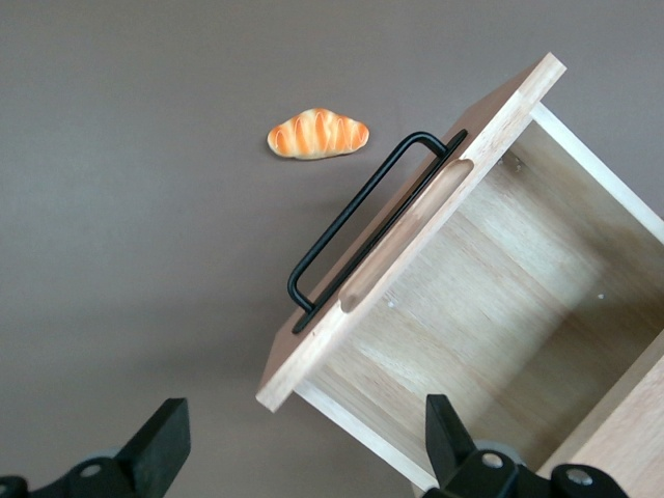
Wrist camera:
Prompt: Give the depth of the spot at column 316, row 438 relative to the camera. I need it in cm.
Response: 59 cm

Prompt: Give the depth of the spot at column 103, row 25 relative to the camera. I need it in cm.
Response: 52 cm

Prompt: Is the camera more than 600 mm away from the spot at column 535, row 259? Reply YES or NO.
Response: NO

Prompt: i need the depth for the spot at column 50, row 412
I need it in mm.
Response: 570 mm

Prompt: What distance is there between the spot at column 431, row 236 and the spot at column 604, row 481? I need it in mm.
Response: 180 mm

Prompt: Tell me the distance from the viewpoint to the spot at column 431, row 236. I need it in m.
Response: 0.26 m

